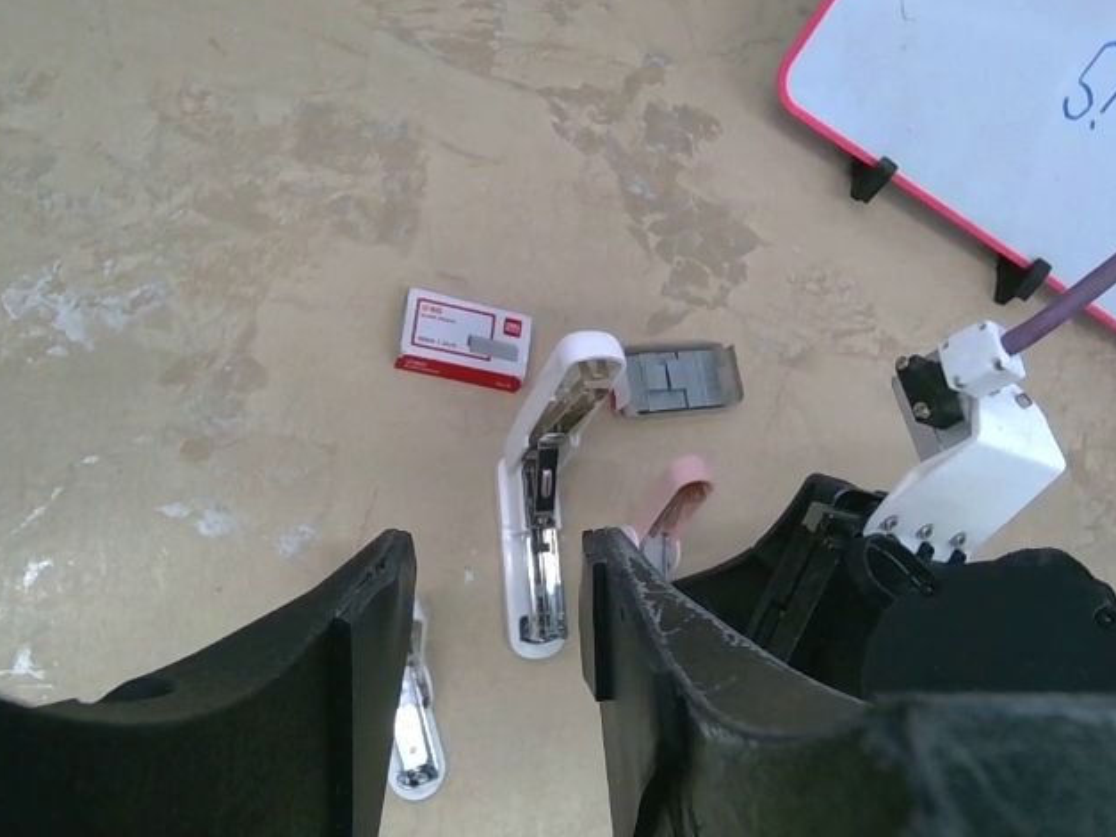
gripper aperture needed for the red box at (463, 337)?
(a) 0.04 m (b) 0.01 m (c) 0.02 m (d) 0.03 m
a

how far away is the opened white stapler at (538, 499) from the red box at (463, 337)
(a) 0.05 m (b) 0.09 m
b

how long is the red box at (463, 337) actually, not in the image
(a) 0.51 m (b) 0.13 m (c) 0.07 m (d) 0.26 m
c

